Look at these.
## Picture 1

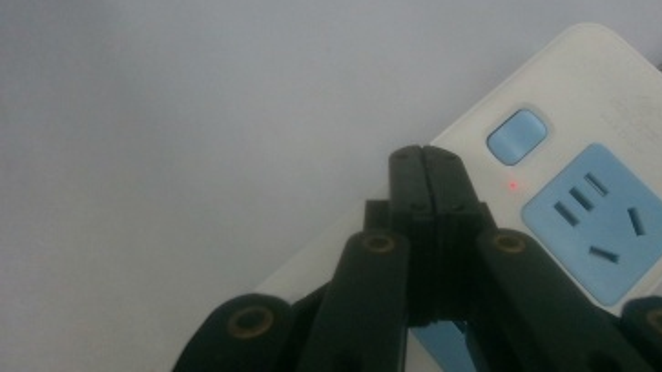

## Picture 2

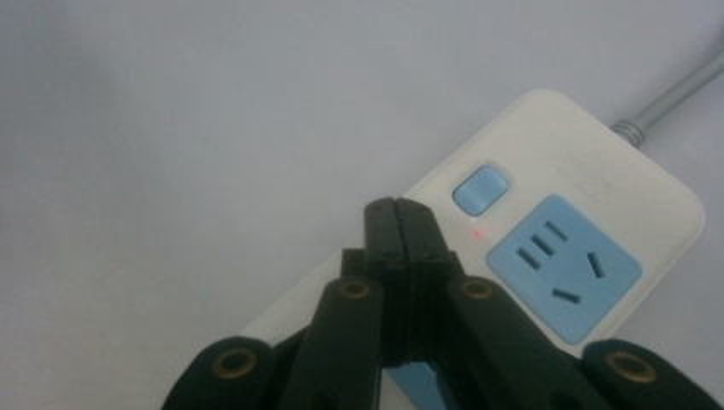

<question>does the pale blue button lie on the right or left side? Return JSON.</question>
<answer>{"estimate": "right"}</answer>
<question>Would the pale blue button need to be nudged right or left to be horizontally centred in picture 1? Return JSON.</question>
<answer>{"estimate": "left"}</answer>
